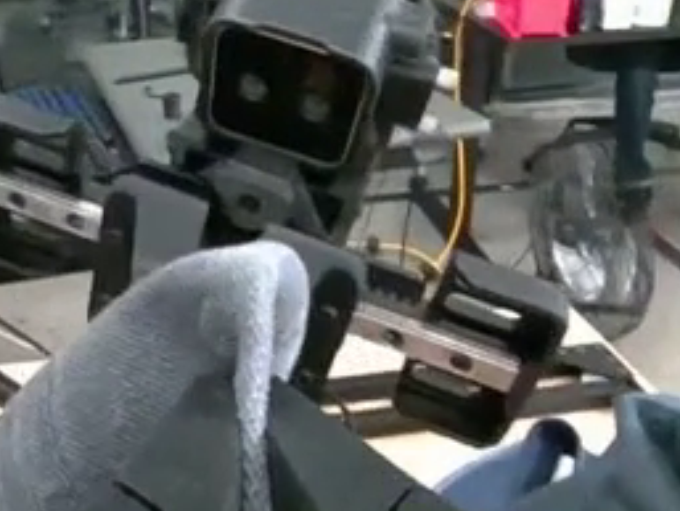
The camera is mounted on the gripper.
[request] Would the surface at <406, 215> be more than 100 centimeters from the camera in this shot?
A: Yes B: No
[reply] A: Yes
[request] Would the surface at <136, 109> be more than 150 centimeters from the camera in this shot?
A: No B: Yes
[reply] A: No
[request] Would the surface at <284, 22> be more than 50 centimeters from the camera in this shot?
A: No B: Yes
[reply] A: No
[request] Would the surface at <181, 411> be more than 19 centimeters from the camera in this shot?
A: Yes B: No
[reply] B: No
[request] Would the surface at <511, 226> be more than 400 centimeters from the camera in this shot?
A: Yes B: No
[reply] B: No
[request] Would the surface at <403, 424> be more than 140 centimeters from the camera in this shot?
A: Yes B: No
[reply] B: No
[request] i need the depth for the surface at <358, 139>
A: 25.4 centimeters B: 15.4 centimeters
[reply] A: 25.4 centimeters
